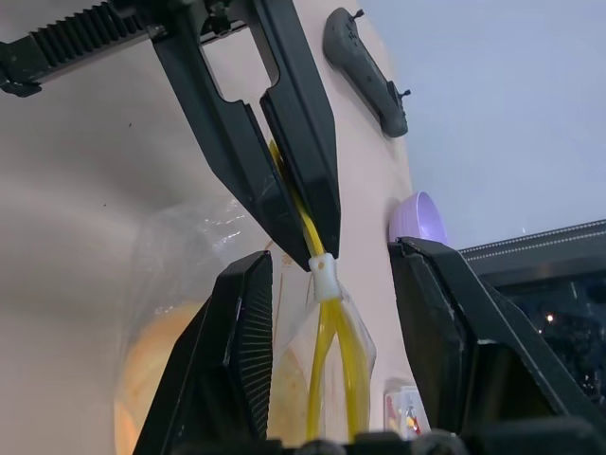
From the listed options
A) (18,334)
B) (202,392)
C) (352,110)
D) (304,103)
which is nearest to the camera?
(202,392)

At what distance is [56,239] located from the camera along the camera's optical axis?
0.519 feet

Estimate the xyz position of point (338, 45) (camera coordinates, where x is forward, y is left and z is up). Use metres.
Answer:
(0.488, -0.051, 0.239)

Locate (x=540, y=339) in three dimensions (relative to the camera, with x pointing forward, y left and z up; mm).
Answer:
(60, -39, -18)

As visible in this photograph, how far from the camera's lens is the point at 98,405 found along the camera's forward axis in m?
0.155

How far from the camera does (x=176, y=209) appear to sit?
21.3 centimetres

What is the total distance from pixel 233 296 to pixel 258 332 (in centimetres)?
1.0

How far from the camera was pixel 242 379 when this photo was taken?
65 mm

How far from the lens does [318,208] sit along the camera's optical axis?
105mm

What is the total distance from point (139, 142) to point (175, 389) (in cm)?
17.5

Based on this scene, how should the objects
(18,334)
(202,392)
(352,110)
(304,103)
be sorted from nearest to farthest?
(202,392) → (304,103) → (18,334) → (352,110)

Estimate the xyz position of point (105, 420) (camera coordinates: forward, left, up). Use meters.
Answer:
(0.156, 0.082, -0.082)

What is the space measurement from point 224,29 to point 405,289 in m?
0.088

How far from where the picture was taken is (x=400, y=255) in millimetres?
86

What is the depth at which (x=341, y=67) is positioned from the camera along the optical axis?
53.1cm

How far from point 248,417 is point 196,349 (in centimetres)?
1.6

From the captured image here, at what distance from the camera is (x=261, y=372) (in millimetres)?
77

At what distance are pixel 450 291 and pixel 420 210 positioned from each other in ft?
1.623

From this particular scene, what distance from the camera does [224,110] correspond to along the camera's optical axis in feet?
0.320

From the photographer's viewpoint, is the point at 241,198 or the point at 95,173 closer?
the point at 241,198
